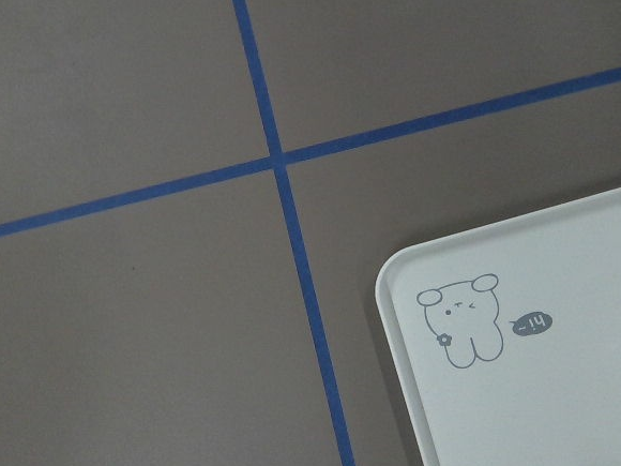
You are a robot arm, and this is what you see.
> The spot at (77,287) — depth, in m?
~0.399 m
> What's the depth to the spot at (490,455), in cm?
~36.4 cm
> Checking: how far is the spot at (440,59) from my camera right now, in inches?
~14.6 in
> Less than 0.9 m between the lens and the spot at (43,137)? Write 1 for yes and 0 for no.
1
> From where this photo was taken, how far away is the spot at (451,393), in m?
~0.367 m
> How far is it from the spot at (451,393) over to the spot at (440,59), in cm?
~24.6 cm
